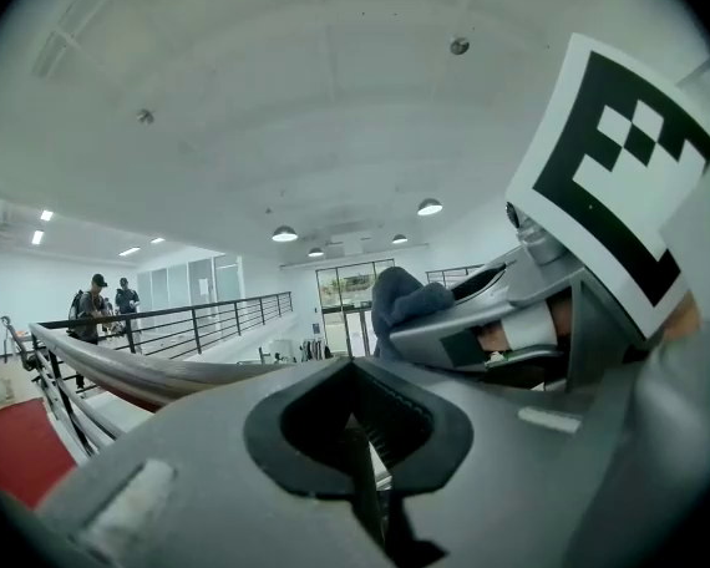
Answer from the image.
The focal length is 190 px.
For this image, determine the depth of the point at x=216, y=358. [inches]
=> 110.2 in
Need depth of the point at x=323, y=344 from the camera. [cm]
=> 771.8 cm
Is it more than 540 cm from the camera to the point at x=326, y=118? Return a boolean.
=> False
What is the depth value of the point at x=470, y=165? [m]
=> 3.243 m
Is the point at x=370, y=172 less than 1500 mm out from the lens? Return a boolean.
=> False
